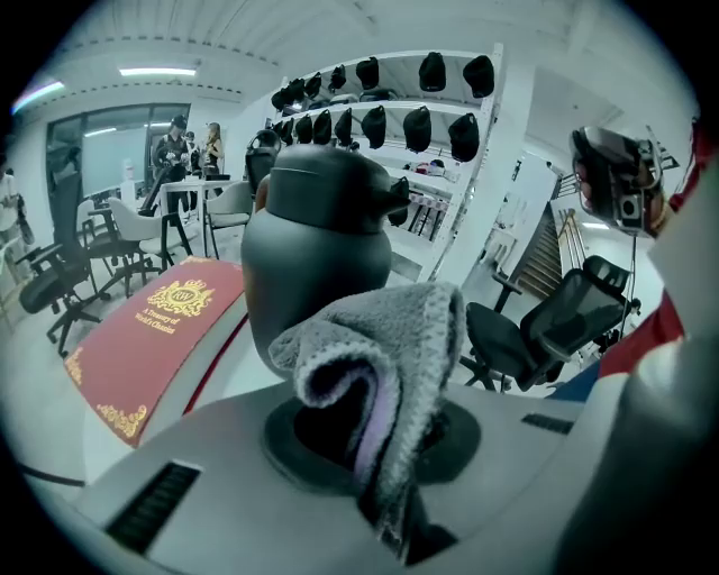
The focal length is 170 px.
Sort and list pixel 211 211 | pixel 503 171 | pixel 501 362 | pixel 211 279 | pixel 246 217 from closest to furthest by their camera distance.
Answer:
pixel 211 279
pixel 501 362
pixel 503 171
pixel 211 211
pixel 246 217

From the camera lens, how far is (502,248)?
3.033 meters

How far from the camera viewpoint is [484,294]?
2.113 meters

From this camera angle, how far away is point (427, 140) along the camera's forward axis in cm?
69.0

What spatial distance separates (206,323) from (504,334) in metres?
1.182

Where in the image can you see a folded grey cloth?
[389,347]

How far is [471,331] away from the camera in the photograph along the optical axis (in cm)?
76.4

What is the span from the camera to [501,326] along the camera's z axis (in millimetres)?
827

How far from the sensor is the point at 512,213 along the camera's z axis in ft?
9.964

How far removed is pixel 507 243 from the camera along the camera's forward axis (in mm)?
2642

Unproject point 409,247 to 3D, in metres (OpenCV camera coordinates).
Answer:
(0.296, -0.238, 1.039)

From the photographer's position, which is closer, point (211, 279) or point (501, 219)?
point (211, 279)

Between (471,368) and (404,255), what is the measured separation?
86.9cm

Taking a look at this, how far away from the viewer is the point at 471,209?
3.454 ft

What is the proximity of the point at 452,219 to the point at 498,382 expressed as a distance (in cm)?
113.5

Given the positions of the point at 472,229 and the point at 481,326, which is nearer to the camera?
the point at 481,326

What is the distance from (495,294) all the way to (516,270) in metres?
0.793

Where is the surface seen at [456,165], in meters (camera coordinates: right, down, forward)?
(0.665, -0.849, 0.963)

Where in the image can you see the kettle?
(318, 254)
